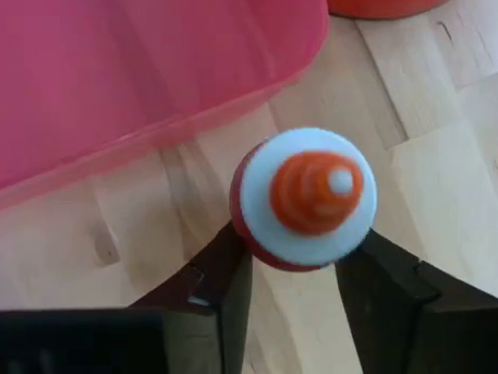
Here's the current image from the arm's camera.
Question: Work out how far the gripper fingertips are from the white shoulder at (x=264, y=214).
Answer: 1.7 in

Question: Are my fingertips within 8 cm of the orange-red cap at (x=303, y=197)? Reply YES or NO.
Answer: YES

